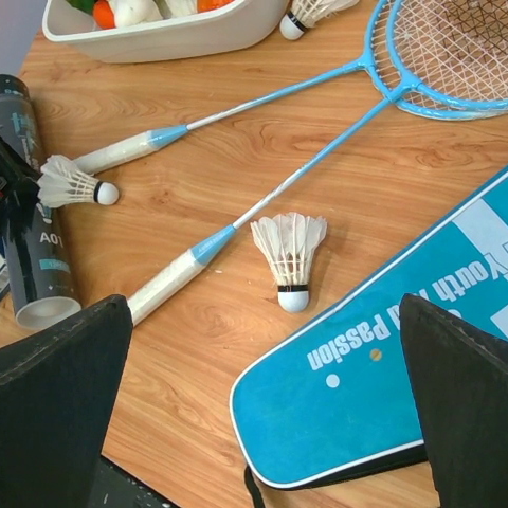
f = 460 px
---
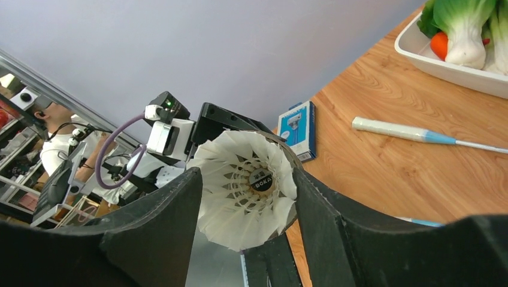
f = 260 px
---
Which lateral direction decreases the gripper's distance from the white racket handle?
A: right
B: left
A

